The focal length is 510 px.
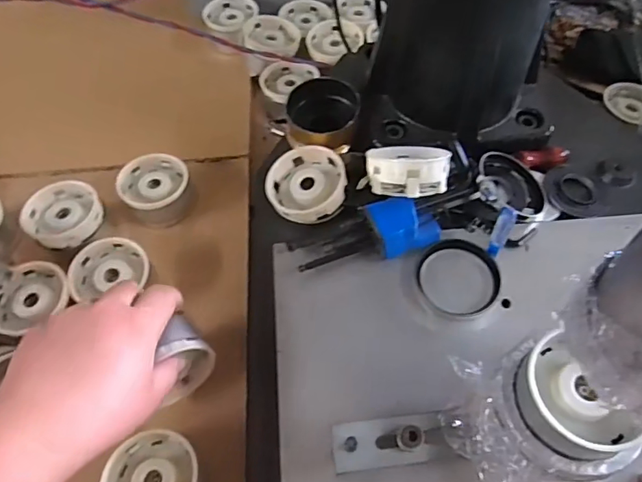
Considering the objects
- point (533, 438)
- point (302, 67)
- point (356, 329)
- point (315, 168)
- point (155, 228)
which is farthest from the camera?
point (302, 67)

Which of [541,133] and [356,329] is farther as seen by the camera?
[541,133]

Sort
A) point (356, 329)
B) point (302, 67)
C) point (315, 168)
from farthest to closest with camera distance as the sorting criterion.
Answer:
point (302, 67) → point (315, 168) → point (356, 329)

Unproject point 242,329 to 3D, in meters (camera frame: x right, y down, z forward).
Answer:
(-0.069, 0.078, 0.452)

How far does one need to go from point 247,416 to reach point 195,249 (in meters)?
0.17

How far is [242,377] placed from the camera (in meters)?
0.43

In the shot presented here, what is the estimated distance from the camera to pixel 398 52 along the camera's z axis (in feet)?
1.43

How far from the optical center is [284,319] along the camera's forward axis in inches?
14.94

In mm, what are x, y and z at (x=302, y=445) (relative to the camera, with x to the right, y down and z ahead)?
(-12, 133, 330)

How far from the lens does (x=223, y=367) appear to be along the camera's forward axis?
1.421 ft

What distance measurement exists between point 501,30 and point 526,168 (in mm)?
133

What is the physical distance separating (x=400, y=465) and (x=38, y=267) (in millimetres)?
352

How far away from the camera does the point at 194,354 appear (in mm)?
418

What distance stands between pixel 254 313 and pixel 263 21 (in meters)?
0.39

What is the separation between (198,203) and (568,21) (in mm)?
544

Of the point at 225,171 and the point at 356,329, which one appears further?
the point at 225,171

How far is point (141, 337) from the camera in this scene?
0.33 m

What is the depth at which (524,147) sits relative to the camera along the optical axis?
0.46 meters

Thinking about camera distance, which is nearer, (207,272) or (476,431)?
(476,431)

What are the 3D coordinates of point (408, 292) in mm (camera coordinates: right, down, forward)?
(69, 40, 393)

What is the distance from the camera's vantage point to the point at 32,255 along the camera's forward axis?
0.48 meters

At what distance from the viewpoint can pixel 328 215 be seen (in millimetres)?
428

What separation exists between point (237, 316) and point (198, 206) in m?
0.14
